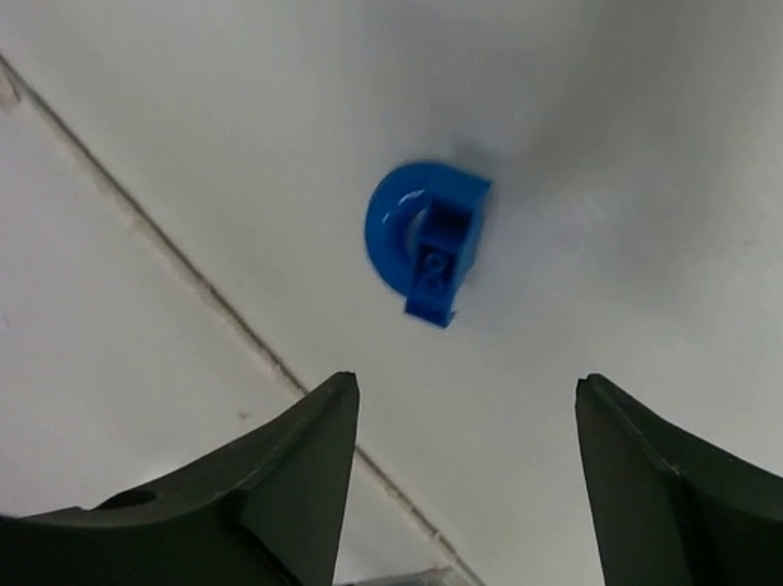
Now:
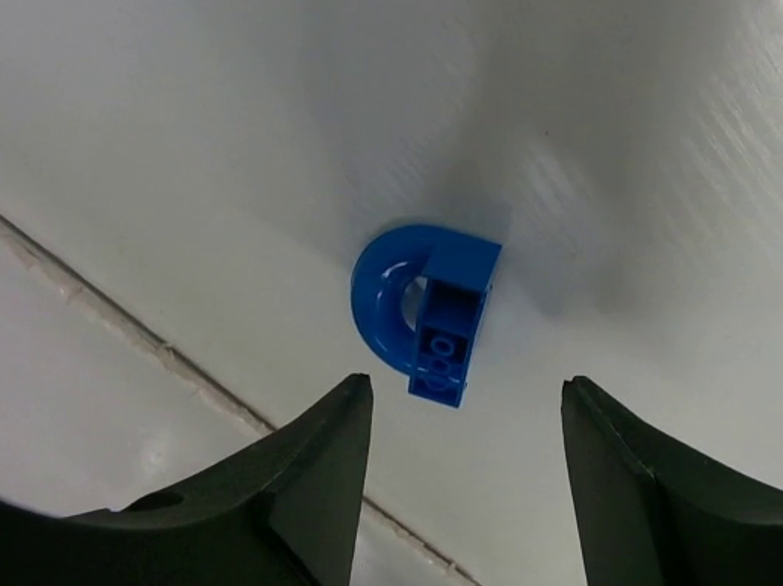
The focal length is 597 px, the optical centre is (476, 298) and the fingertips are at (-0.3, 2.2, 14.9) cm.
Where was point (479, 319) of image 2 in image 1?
[468, 239]
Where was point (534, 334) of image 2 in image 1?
[530, 272]
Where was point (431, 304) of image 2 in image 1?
[429, 223]
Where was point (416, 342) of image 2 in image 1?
[413, 264]
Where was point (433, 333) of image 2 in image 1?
[427, 251]
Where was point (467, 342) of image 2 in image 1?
[456, 258]
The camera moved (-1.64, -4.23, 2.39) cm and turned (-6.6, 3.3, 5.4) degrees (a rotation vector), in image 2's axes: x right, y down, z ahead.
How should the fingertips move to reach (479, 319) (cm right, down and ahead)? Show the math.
In image 1: (468, 239)
Lens distortion: small
With the camera's turn undone = (468, 239) rotated by (6.6, -3.3, -5.4) degrees = (424, 171)
Parallax in y = 171 - 319 = -148 px
Pixels from centre = 171 - 298 = -127 px
Depth = (focal length * move down - pixels from centre * move ahead) / parallax = (597 * (-4.23) - (-127) * 2.39) / (-148) = (-2525.31 - (-303.53)) / (-148) = -2221.78 / (-148) = 15.0 cm
Right of the camera = (x - centre x) * depth / focal length = (479 - 476) * 15.0 / 597 = 0.1 cm
Down from the camera = (y - centre y) * depth / focal length = (319 - 298) * 15.0 / 597 = 0.5 cm
Offset = (right, down, depth) - fingertips = (0.1, 0.5, 15.0) - (-0.3, 2.2, 14.9) = (0.4, -1.7, 0.1) cm
Is that point where the fingertips would close? maybe
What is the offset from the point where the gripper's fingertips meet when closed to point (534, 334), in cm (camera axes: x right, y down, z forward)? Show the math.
In image 1: (530, 272)
Lens distortion: small
With the camera's turn undone = (530, 272) rotated by (6.6, -3.3, -5.4) degrees = (490, 199)
Parallax in y = 199 - 334 = -135 px
Pixels from centre = 199 - 298 = -99 px
Depth = (focal length * move down - pixels from centre * move ahead) / parallax = (597 * (-4.23) - (-99) * 2.39) / (-135) = (-2525.31 - (-236.61)) / (-135) = -2288.7 / (-135) = 17.0 cm
Right of the camera = (x - centre x) * depth / focal length = (534 - 476) * 17.0 / 597 = 1.7 cm
Down from the camera = (y - centre y) * depth / focal length = (334 - 298) * 17.0 / 597 = 1.0 cm
Offset = (right, down, depth) - fingertips = (1.7, 1.0, 17.0) - (-0.3, 2.2, 14.9) = (2.0, -1.2, 2.1) cm
Is that point where the fingertips would close? no
